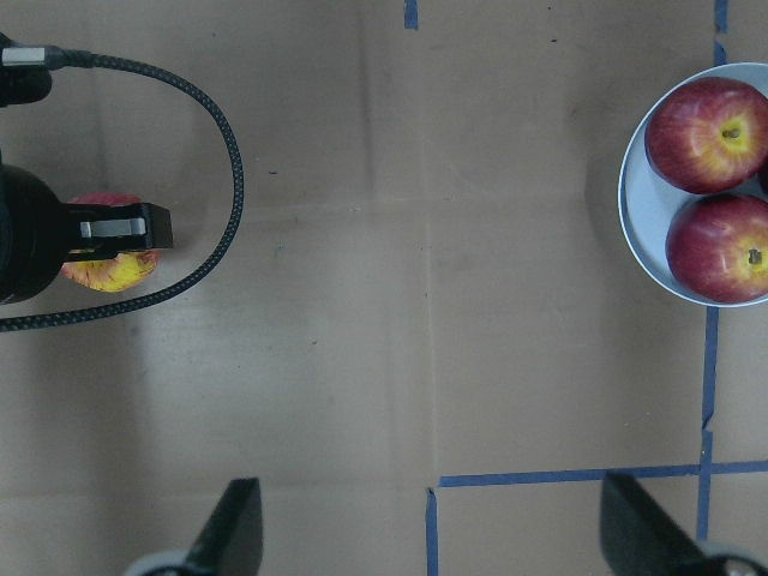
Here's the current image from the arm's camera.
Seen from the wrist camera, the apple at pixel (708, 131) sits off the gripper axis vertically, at 5.5 inches up.
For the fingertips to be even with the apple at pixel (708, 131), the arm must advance 8.8 inches.
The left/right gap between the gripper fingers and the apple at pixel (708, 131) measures 7.8 inches right.
